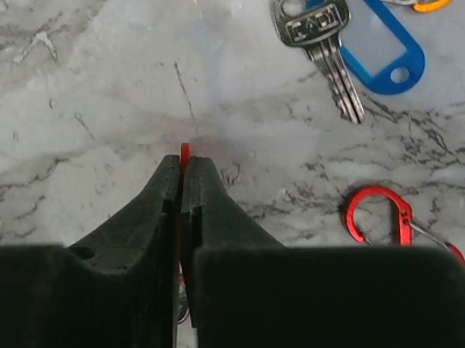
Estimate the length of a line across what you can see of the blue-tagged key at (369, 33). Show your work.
Real span ≈ 2.1 cm
Endpoints: (343, 56), (392, 14)
Apparent span = sqrt((392 - 343)^2 + (56 - 14)^2) = 65 px
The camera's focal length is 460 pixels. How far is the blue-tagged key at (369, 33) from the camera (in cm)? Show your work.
Depth = focal length * real span / apparent span = 460 * 2.1 / 65 = 14.9 cm
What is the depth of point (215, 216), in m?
0.09
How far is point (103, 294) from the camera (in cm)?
4.3
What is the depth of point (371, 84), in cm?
15.9
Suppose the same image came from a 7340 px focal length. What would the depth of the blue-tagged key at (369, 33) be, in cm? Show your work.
Depth = focal length * real span / apparent span = 7340 * 2.1 / 65 = 237.1 cm
